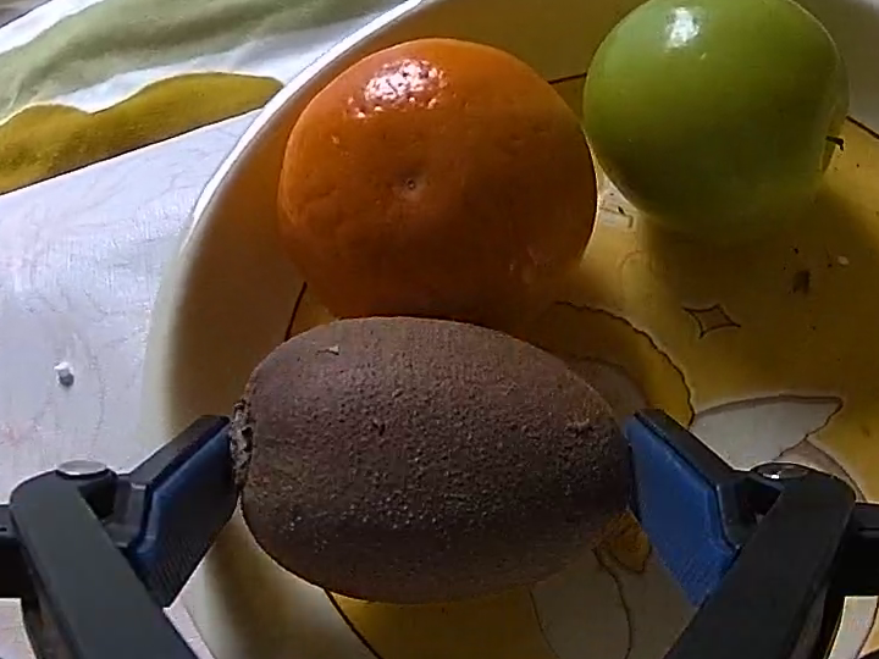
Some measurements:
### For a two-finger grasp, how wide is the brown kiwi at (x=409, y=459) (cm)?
About 5.9 cm

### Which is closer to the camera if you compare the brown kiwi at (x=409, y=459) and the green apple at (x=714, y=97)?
The brown kiwi

